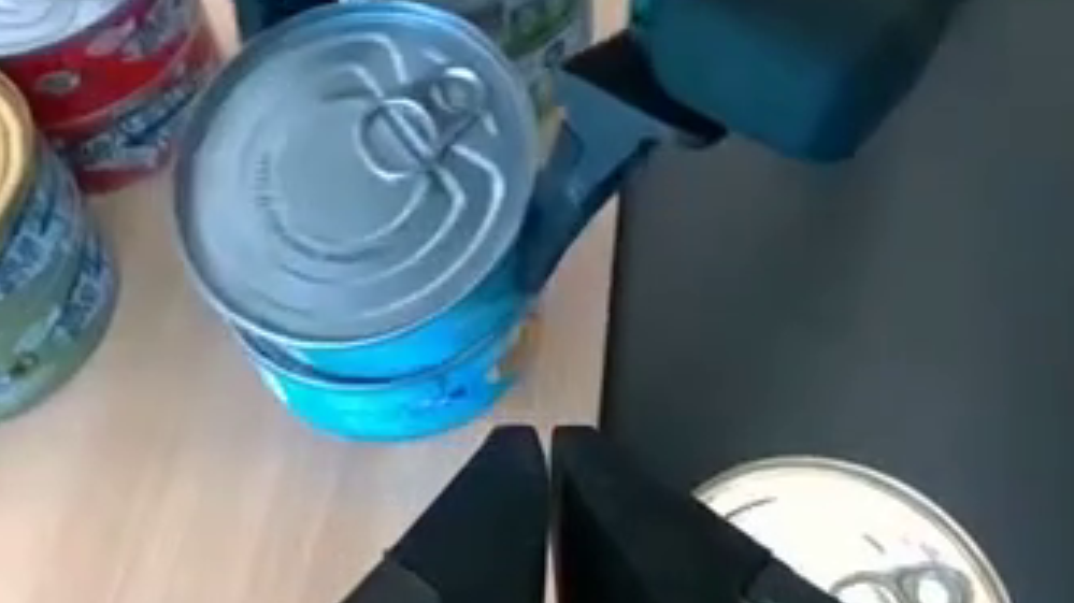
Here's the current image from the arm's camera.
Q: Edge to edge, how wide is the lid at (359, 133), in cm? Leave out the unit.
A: 8.3
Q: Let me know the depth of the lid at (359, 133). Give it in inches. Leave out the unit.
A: 9.6
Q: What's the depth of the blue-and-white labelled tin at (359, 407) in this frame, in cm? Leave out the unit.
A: 25.9
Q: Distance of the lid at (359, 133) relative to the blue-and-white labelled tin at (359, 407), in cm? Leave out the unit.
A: 6.7
